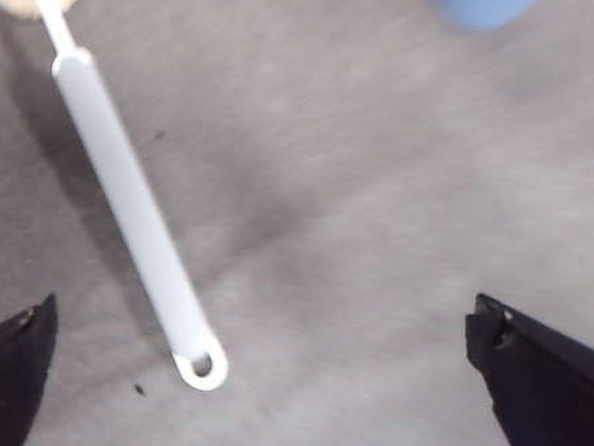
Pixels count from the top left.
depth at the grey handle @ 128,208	0.25 m
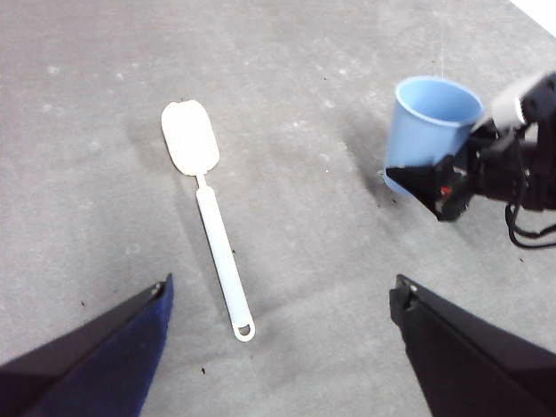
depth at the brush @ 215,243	0.40 m
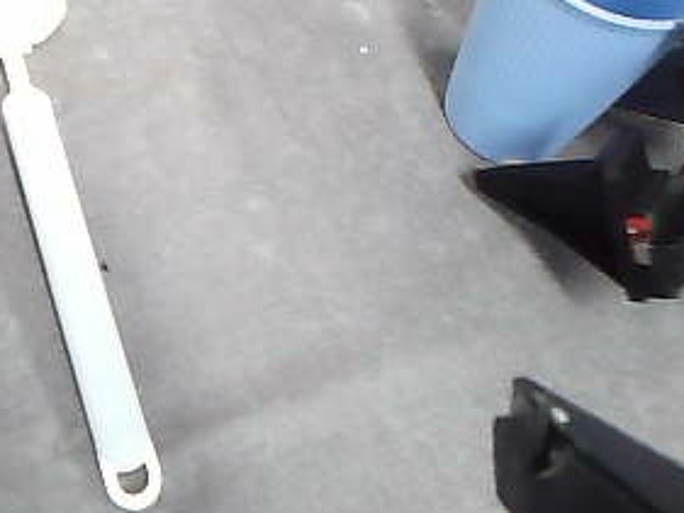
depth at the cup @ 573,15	0.40 m
